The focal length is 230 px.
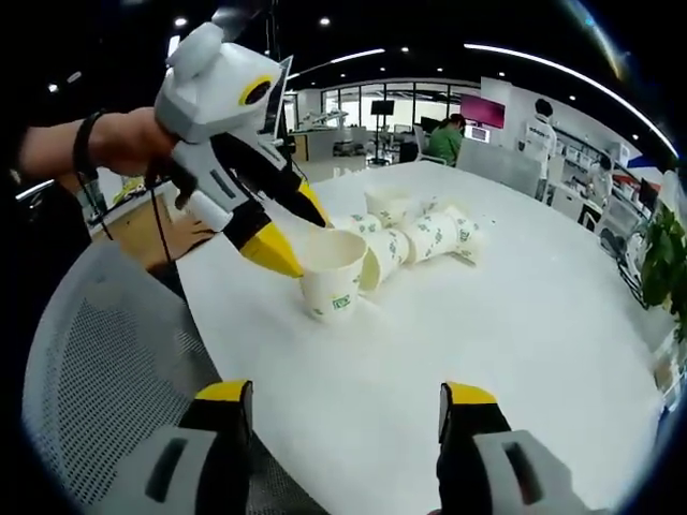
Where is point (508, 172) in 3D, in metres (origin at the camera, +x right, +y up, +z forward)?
(0.782, 0.499, 0.785)

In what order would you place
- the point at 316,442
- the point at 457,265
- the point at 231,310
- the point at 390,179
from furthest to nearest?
the point at 390,179 > the point at 457,265 > the point at 231,310 > the point at 316,442

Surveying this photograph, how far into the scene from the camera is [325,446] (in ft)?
0.47

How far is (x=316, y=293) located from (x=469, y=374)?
175 mm

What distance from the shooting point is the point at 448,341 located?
221 mm

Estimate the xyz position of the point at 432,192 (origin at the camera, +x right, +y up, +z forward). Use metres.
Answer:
(0.260, 0.249, 0.604)

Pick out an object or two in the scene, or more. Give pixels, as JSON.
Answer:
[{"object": "grey mesh chair", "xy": [98, 364]}]

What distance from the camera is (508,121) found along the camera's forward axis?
6.926 ft

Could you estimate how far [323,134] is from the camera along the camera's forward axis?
163.15 inches

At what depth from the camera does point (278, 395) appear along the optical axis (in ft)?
0.59

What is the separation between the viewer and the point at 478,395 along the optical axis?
0.08 metres

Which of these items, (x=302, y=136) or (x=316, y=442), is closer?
(x=316, y=442)

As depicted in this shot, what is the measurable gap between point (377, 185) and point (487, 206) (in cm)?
34.6

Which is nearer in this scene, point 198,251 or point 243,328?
point 243,328

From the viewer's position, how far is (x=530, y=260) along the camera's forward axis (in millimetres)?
340

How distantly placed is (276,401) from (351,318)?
123mm

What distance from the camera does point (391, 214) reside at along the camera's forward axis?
0.33m

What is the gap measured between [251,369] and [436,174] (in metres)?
0.94
